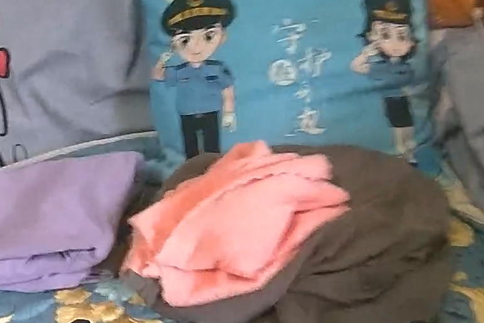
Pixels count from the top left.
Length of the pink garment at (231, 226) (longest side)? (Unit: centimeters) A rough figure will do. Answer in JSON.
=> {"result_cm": 20}
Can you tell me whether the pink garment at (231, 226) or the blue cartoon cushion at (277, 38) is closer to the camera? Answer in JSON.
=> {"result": "pink garment"}
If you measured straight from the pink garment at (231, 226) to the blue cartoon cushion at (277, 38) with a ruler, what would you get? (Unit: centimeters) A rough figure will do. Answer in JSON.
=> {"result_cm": 28}
